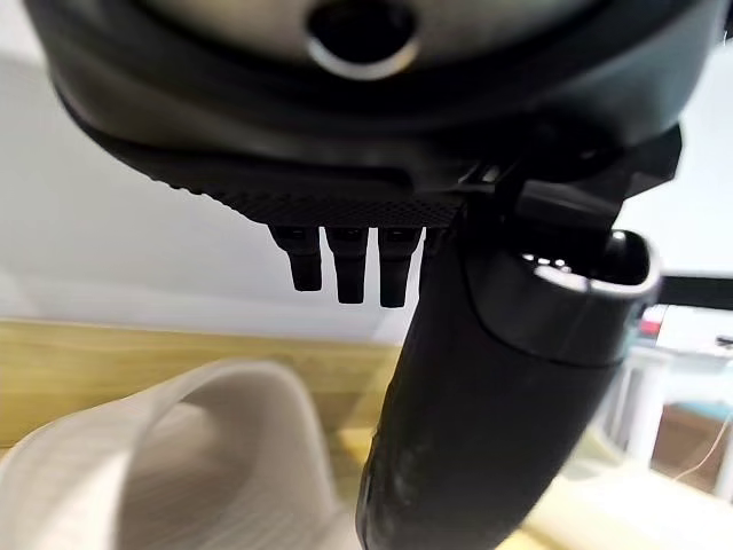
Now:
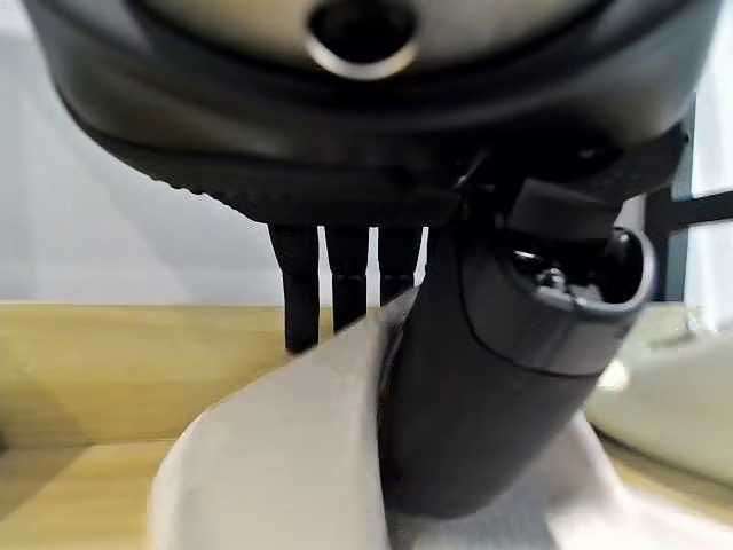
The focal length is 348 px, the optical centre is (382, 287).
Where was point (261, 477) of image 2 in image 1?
[48, 530]
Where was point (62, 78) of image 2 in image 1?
on the gripper
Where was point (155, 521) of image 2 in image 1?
out of view
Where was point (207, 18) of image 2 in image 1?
on the gripper
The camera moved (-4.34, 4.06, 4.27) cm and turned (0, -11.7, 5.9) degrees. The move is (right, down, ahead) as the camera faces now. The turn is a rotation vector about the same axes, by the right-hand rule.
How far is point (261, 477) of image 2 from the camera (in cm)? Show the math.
In image 1: (48, 530)
Lens distortion: too large to triangulate
Depth ≈ 7.8 cm
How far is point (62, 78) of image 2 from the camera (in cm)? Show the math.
In image 1: it moves with the camera, so can't triangulate
Depth ≈ 5.0 cm
